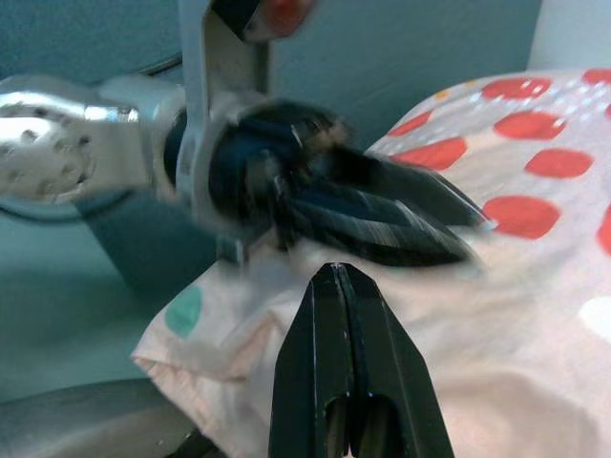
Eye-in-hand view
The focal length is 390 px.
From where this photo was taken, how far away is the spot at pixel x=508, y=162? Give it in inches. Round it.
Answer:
12 in or so.
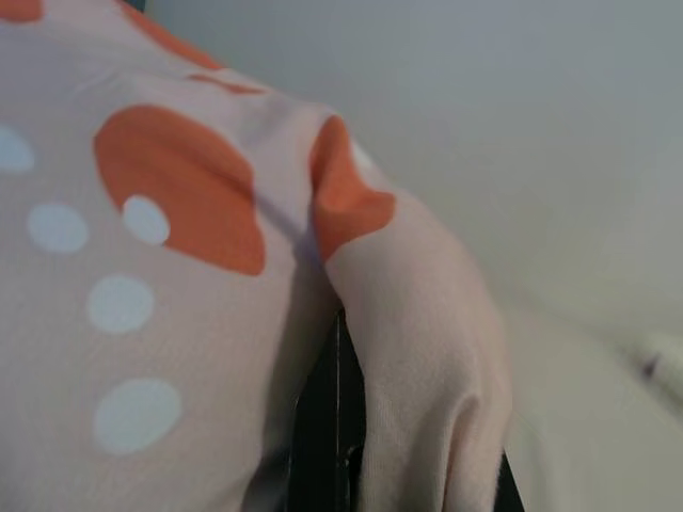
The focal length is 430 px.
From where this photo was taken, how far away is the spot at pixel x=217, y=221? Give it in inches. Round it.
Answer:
4 in or so.
